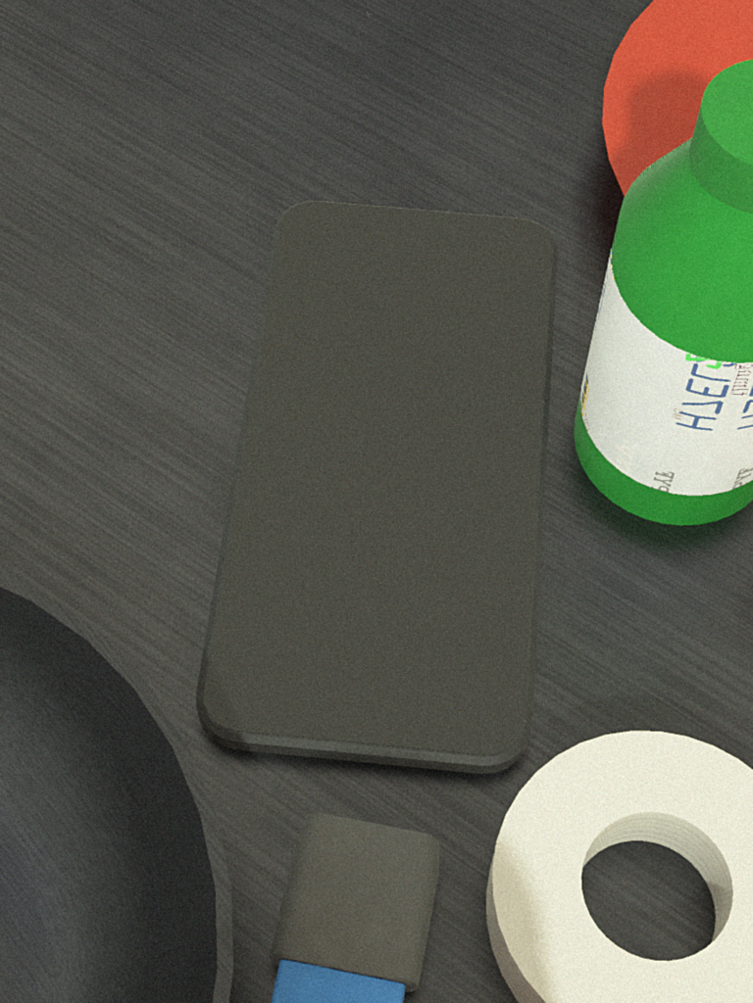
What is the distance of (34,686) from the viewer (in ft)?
1.146

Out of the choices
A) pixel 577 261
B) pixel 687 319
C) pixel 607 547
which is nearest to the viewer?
pixel 687 319

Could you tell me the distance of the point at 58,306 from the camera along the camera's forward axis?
1.436ft

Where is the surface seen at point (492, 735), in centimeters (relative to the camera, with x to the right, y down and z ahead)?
(2.6, 5.3, 36.8)

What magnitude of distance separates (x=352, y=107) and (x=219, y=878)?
25.2 cm

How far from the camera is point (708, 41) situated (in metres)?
0.474

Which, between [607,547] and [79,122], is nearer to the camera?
[607,547]

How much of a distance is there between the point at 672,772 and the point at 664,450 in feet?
0.249

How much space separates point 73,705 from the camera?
13.59 inches

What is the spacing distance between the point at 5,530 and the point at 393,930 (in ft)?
0.462

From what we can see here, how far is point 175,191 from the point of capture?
0.459 meters

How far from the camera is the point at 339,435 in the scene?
0.408 metres

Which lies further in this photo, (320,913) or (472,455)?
(472,455)

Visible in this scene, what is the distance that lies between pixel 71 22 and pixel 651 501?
0.776ft

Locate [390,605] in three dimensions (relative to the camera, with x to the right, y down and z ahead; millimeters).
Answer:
(3, 25, 384)

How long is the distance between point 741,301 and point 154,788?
15.7cm

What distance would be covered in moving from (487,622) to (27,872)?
0.390ft

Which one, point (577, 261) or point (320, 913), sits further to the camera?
point (577, 261)

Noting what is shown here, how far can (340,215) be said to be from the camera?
0.444m

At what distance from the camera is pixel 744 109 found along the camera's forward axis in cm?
31.7

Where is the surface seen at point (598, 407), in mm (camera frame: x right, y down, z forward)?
(53, -23, 389)

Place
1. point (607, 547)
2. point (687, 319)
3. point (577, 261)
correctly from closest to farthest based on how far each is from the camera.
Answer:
1. point (687, 319)
2. point (607, 547)
3. point (577, 261)

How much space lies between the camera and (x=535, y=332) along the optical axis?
0.425 metres
